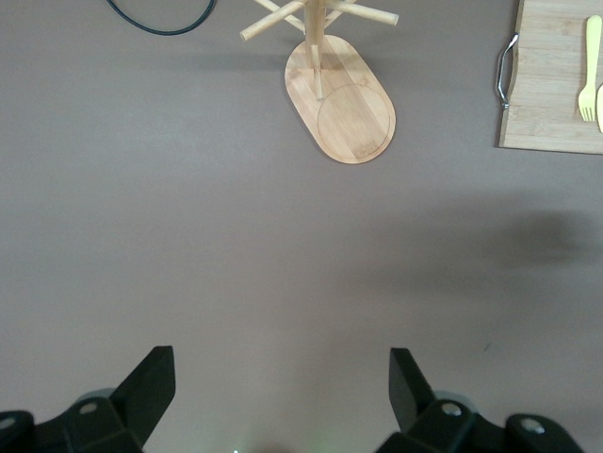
**Let me know the depth of point 57,255.**
The camera is 64.9cm from point 57,255.

**Let me know the depth of point 24,370.**
The camera is 68.3cm from point 24,370.

**Let me know the depth of point 568,402.**
The camera is 68.8cm from point 568,402.

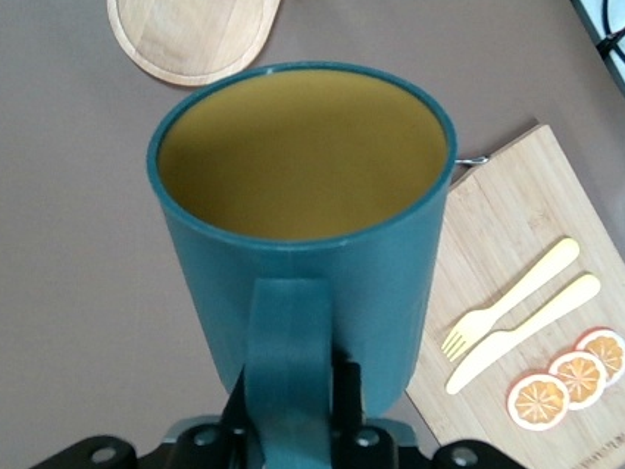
**Let me know the depth of point 474,52.**
The camera is 50.6cm from point 474,52.

**Let me know the depth of point 265,406.**
The camera is 12.2cm from point 265,406.

**Let me know the depth of point 162,397.**
The camera is 52.5cm from point 162,397.

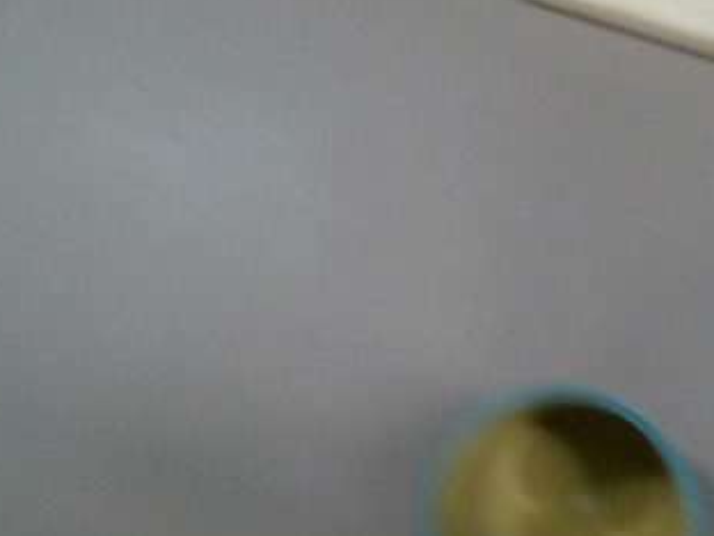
**Let me know the depth of point 264,516.**
The camera is 38.4cm from point 264,516.

**Let me know the depth of point 614,225.**
The camera is 36.0cm from point 614,225.

**Let me know the depth of point 570,113.**
The camera is 37.5cm from point 570,113.

